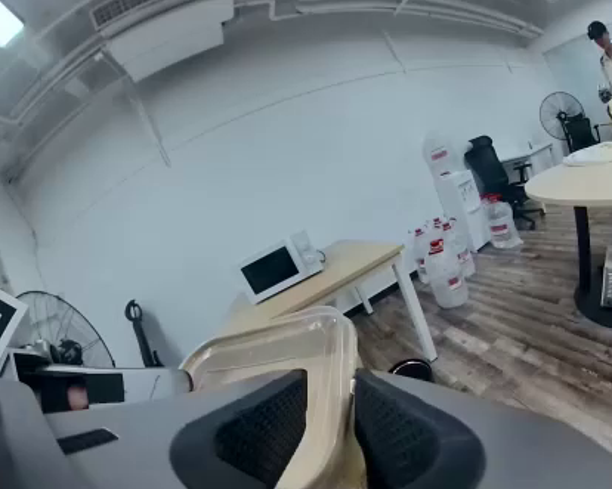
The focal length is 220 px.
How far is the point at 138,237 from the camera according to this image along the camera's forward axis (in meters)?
1.87

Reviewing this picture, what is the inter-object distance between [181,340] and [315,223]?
1.73m

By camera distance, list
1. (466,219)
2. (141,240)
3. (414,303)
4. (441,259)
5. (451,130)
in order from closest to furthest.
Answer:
1. (414,303)
2. (441,259)
3. (141,240)
4. (466,219)
5. (451,130)

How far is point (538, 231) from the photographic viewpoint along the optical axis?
1.74m

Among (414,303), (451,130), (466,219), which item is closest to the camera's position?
(414,303)

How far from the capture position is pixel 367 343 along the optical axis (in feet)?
5.49

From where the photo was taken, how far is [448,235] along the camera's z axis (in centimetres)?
179.6

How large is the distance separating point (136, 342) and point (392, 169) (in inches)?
123.07

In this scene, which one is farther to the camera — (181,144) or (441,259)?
(181,144)

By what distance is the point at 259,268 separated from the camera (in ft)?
4.03

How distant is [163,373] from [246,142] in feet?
7.13

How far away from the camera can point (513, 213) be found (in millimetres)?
2178

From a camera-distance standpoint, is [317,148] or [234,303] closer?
[234,303]

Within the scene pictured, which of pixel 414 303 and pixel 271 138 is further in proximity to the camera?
pixel 271 138

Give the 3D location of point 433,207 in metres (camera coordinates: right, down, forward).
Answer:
(1.453, -0.442, 2.322)

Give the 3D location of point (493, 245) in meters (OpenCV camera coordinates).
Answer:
(2.095, -0.011, 2.040)

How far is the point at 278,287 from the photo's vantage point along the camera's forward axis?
123.9 centimetres

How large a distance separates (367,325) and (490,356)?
110.2 centimetres

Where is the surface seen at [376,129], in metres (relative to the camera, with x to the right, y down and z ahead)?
(0.723, -1.240, 2.191)

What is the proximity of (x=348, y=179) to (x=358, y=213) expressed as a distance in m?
0.35

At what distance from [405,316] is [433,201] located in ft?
4.61

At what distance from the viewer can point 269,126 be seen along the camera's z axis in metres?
2.02

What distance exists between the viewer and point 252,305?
4.283 feet
